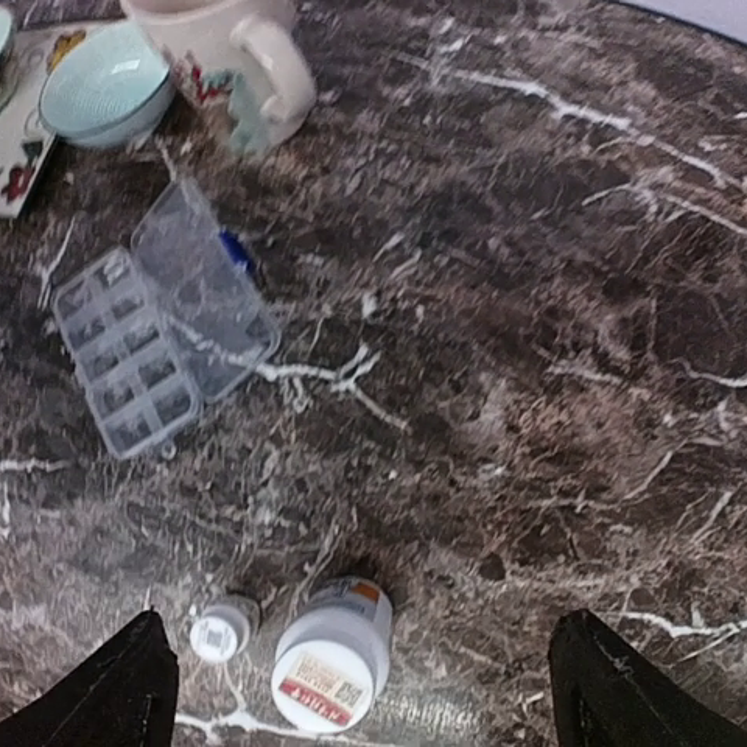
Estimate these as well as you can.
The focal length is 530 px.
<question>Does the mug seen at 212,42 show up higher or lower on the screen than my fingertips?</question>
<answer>The mug seen at 212,42 is higher in the photo.</answer>
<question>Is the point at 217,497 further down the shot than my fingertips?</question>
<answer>No.</answer>
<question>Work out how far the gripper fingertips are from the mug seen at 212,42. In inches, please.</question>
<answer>Around 10.6 inches, I'd say.</answer>
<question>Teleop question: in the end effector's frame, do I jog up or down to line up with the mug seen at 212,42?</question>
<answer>It's up.</answer>
